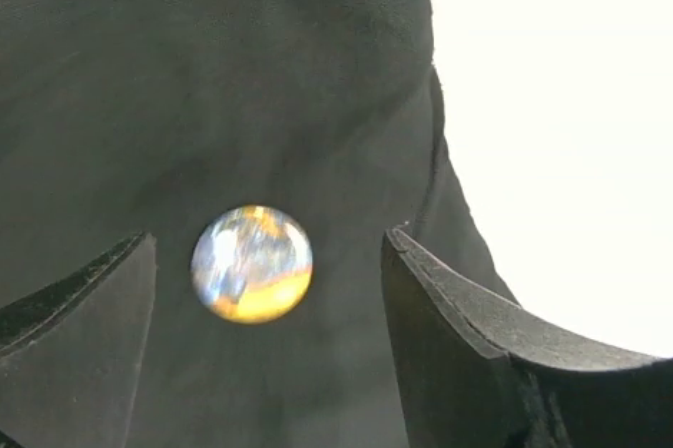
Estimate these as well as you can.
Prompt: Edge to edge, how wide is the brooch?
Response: Roughly 0.049 m.

